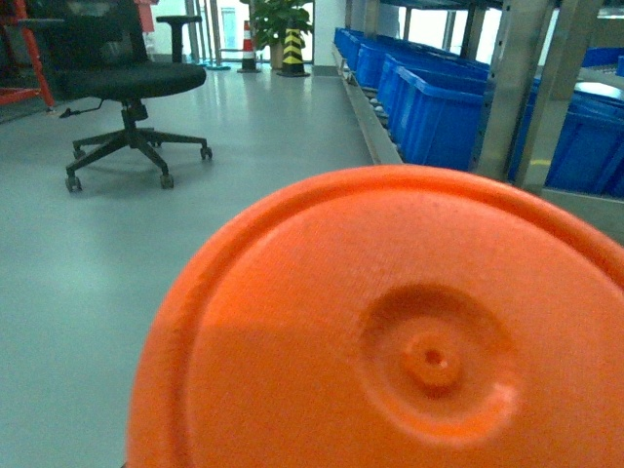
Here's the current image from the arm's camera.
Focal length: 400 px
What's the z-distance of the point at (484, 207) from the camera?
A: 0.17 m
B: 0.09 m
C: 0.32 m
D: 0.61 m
B

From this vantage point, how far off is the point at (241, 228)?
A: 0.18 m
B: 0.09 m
B

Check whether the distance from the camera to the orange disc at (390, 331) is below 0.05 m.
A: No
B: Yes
A

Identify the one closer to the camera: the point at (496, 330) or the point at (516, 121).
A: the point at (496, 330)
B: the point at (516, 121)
A

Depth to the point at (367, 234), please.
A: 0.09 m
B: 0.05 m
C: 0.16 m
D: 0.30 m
A

